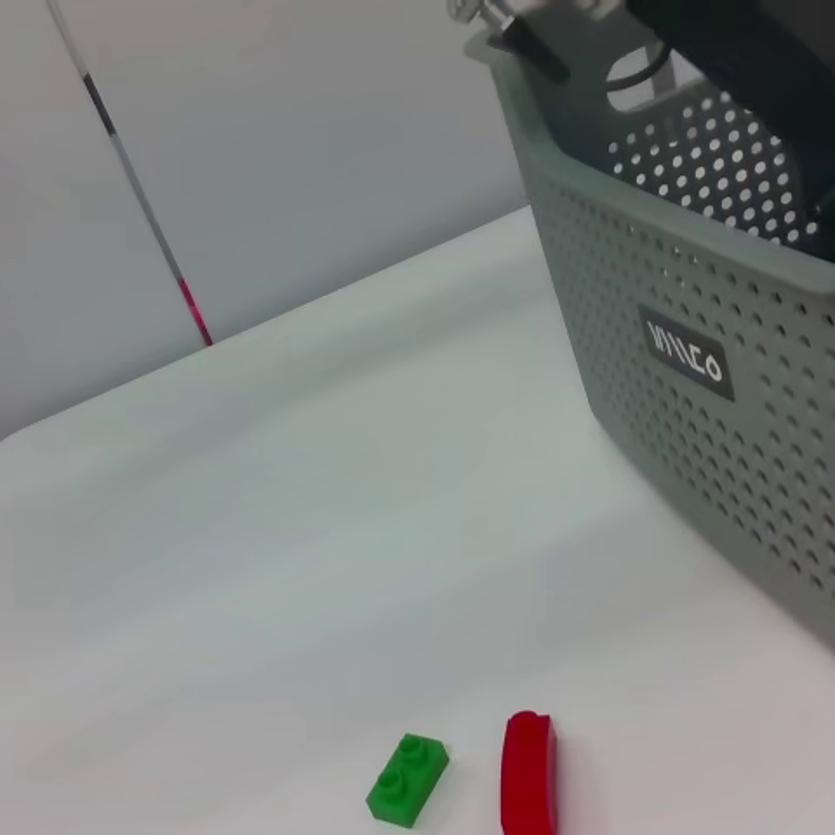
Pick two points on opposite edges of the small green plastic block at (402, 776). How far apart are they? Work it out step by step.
True span ≈ 1.7 cm
Edge pixels: (386, 767), (430, 792)
Apparent span = √((430 − 386)² + (792 − 767)²) = 51 px
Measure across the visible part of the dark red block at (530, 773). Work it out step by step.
True span ≈ 1.7 cm
Edge pixels: (501, 773), (555, 773)
Apparent span = 555 − 501 = 54 px
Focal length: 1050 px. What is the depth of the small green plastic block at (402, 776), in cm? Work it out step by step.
Distance from the camera = focal length × true span / apparent span = 1050 × 1.7 / 51 = 35.0 cm
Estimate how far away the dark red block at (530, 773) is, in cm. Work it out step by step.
Distance from the camera = focal length × true span / apparent span = 1050 × 1.7 / 54 = 33.1 cm
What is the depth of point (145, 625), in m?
0.524
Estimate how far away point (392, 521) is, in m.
0.521
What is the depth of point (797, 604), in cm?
36.0
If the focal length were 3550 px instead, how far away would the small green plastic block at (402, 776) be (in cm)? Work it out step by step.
Distance from the camera = focal length × true span / apparent span = 3550 × 1.7 / 51 = 118.3 cm
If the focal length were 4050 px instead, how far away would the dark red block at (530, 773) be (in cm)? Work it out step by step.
Distance from the camera = focal length × true span / apparent span = 4050 × 1.7 / 54 = 127.5 cm
